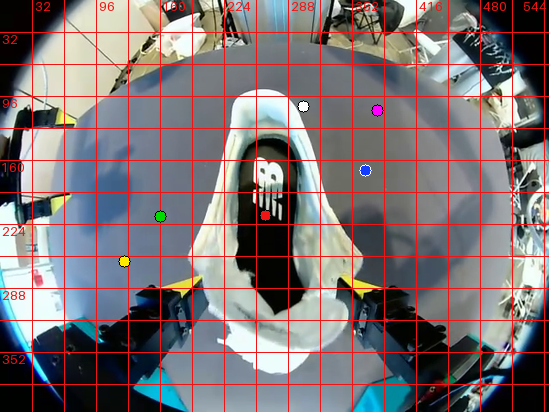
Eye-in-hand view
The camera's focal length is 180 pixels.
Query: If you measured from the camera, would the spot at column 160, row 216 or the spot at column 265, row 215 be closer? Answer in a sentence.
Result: The spot at column 265, row 215 is in front.
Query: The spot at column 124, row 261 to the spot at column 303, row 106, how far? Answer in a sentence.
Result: I get 375 mm.
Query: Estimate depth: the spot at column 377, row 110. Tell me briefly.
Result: 212 mm from the camera.
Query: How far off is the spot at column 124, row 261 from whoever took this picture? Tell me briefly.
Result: Estimated at 225 mm.
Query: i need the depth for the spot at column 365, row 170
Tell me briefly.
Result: Somewhere near 209 mm.
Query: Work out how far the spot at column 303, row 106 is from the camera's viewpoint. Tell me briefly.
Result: 219 mm.
